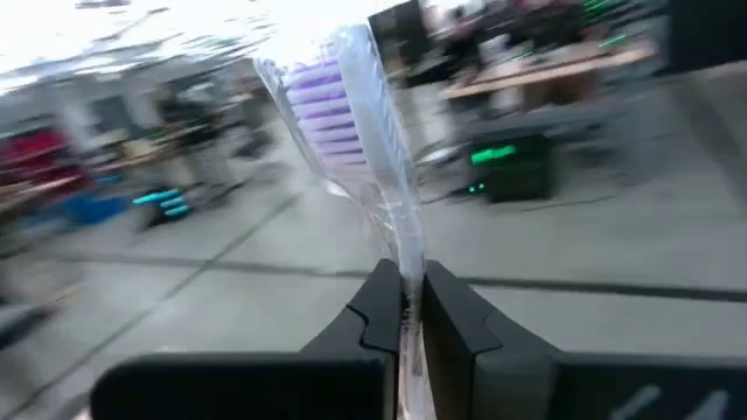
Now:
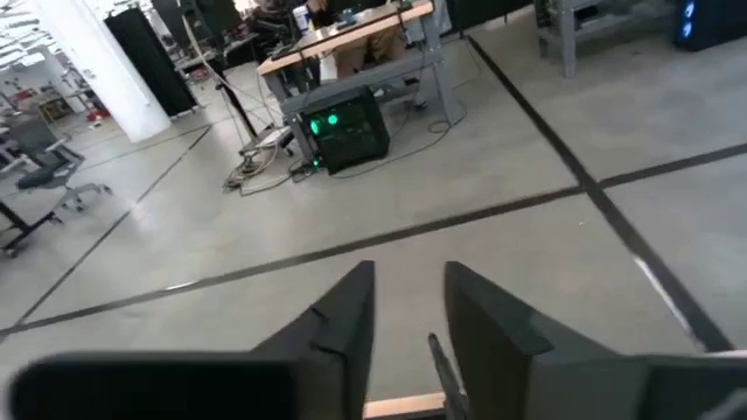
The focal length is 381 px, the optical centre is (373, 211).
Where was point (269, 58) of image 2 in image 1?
[456, 84]
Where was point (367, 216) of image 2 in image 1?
[515, 256]
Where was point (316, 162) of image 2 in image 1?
[473, 189]
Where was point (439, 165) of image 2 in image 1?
[609, 223]
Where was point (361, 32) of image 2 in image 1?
[554, 72]
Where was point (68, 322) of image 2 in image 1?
[243, 271]
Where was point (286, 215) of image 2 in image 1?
[434, 232]
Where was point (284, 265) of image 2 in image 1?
hidden
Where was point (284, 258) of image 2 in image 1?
hidden
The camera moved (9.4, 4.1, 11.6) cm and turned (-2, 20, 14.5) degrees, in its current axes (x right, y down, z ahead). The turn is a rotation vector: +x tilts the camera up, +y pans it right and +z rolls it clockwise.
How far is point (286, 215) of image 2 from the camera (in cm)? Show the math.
Same point in image 1: (434, 232)
Lens distortion: small
Without the rotation = (434, 232) rotated by (2, -20, -14.5) degrees = (303, 220)
Parallax in x = 303 - 286 = 17 px
Pixels from centre = 303 - 373 = -70 px
Depth = (focal length * move right - pixels from centre * move ahead) / parallax = (381 * 9.4 - (-70) * 11.6) / 17 = (3581.4 - (-812)) / 17 = 4393.4 / 17 = 258.4 cm
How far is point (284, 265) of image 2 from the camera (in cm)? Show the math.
Same point in image 1: hidden, so can't triangulate
Estimated depth ≈ 211.5 cm
